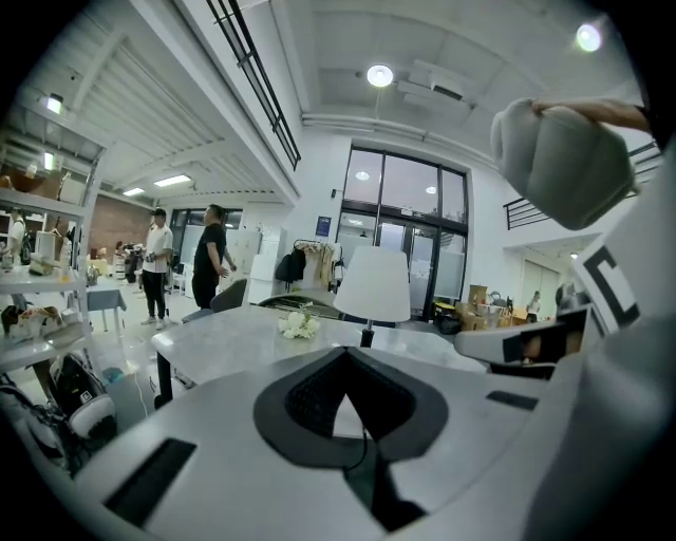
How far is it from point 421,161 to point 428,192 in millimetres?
1012

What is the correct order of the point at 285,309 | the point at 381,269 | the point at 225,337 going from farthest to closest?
the point at 285,309 → the point at 225,337 → the point at 381,269

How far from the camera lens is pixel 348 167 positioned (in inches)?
143.68

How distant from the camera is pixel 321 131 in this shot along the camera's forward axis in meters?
3.479

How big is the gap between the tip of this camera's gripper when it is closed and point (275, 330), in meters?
0.656

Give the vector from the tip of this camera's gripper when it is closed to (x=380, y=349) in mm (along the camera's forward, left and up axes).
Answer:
(513, -159, -274)

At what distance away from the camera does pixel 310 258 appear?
349.0 cm

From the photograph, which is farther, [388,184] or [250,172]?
[388,184]

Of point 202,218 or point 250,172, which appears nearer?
point 250,172

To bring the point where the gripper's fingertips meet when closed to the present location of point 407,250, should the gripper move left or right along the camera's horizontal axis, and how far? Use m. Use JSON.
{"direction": "right", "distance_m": 1.628}

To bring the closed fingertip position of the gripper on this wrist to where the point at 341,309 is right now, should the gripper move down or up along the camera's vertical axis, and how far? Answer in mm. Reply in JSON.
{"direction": "down", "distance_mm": 45}

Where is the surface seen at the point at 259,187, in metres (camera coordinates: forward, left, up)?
(3.216, 1.877, 1.931)

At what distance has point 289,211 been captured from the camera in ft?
11.471

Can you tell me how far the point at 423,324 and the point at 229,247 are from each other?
187.09 inches

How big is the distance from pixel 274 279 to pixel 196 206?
3538 millimetres

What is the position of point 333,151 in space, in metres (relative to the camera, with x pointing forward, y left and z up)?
(3.510, 0.194, 3.036)

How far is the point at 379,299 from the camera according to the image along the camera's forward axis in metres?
0.370

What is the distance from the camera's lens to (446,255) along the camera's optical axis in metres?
3.706

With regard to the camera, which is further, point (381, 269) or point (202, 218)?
point (202, 218)

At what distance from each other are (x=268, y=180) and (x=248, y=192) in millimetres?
1627

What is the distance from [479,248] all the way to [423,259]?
154.3cm

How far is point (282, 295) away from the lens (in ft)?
7.498

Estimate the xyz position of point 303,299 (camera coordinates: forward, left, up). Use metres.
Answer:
(2.285, 0.543, -0.414)

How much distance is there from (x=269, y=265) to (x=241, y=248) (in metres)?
0.802

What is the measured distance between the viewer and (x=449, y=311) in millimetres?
3255

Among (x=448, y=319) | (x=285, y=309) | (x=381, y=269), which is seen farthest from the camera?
(x=448, y=319)

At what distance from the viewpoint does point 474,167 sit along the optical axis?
334.6 centimetres
